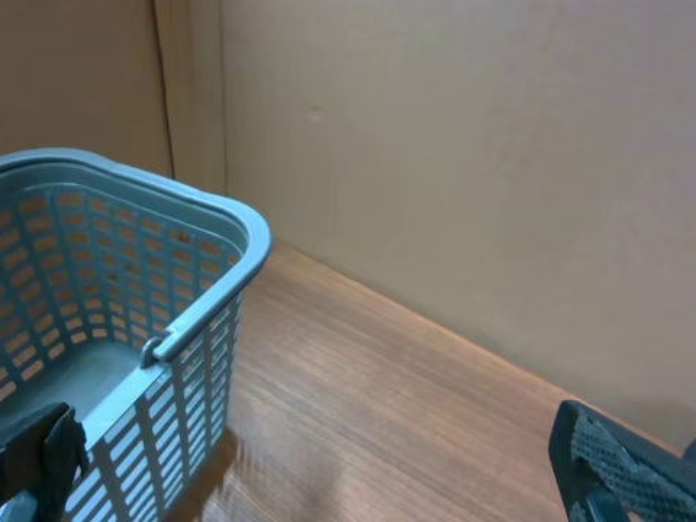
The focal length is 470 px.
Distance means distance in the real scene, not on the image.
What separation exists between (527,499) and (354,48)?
57.8 cm

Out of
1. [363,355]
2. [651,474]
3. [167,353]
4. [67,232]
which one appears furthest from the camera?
[363,355]

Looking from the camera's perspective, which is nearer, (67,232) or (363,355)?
(67,232)

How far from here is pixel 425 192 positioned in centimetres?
65.5

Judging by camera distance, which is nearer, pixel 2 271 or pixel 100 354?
pixel 2 271

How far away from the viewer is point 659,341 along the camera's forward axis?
577 mm

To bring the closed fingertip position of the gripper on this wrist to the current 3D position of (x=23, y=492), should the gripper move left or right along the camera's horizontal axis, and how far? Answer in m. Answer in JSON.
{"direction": "left", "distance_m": 0.048}

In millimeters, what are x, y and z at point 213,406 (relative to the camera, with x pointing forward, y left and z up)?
(437, 128, -138)

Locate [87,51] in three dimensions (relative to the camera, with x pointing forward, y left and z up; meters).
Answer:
(0.563, 0.325, 0.262)

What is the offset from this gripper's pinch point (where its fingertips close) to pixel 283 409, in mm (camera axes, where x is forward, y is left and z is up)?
(483, 73, -150)

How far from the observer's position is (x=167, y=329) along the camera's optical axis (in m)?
0.286

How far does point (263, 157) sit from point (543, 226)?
1.484 feet

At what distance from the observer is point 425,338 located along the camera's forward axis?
704 millimetres

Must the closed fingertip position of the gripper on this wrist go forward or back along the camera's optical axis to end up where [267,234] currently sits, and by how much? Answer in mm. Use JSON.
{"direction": "forward", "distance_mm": 288}

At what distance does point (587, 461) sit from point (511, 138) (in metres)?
0.530

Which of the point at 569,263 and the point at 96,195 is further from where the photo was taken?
the point at 569,263

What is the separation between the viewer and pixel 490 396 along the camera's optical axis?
2.076 ft

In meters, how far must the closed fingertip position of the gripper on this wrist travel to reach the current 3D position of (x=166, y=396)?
0.271

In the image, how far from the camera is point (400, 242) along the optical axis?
28.23 inches

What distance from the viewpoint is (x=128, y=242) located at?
0.478 metres

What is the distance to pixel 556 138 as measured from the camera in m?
0.536

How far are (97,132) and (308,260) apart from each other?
382 millimetres

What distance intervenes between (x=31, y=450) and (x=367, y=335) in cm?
62.9

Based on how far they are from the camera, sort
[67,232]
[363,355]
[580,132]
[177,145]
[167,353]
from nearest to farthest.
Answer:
1. [167,353]
2. [67,232]
3. [580,132]
4. [363,355]
5. [177,145]

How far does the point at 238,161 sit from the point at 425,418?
528 millimetres

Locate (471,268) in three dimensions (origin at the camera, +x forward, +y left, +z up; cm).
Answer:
(67.0, -17.2, -1.1)

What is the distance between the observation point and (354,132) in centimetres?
67.1
